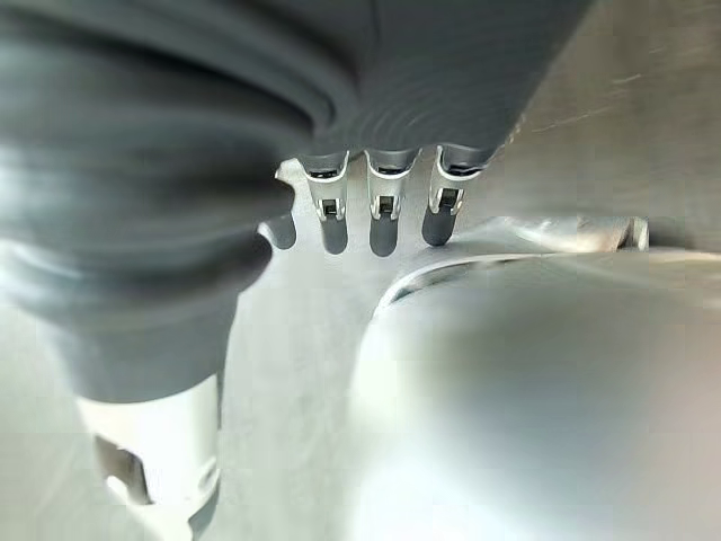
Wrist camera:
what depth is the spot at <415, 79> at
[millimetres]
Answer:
About 66 millimetres.
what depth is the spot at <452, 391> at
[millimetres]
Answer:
About 114 millimetres.
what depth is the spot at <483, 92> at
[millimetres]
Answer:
About 76 millimetres.
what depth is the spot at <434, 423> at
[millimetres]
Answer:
About 111 millimetres.
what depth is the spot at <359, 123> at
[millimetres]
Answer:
About 78 millimetres.
